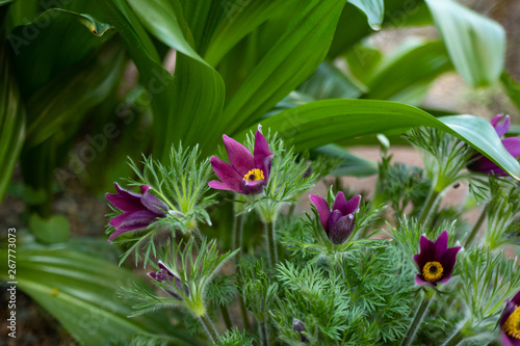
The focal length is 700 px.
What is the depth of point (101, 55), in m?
0.70
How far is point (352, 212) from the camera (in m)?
0.47
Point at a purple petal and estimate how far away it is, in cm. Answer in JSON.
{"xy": [262, 153], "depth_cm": 47.3}
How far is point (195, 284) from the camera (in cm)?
47.6
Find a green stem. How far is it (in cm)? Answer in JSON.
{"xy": [271, 243], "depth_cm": 51.8}
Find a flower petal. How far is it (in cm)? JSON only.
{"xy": [238, 156], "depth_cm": 48.0}
